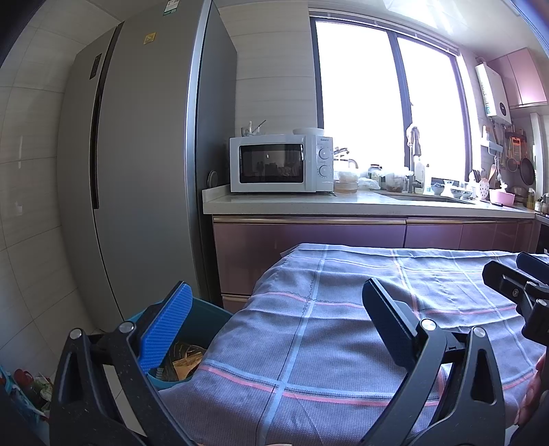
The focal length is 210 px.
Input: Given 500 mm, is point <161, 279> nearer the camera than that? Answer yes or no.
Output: No
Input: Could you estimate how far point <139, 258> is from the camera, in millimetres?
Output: Close to 686 mm.
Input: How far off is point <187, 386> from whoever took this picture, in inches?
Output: I'd say 5.5 in.
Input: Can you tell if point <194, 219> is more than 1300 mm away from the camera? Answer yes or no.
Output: No
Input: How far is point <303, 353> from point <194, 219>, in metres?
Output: It comes to 0.589 m.
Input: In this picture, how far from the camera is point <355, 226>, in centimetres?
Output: It's about 68.8 cm away.
